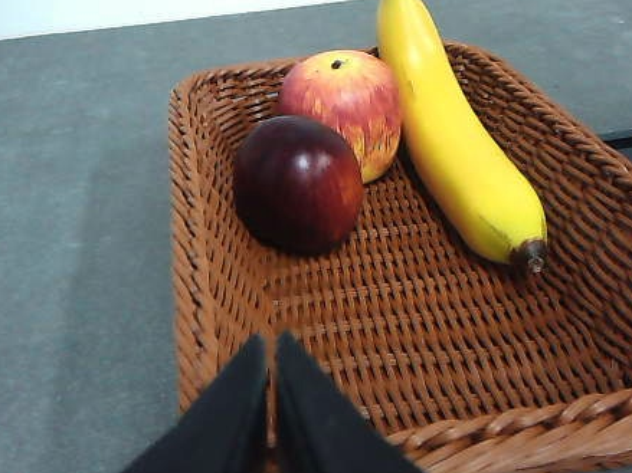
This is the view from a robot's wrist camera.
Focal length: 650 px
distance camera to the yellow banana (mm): 337
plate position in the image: Not found.
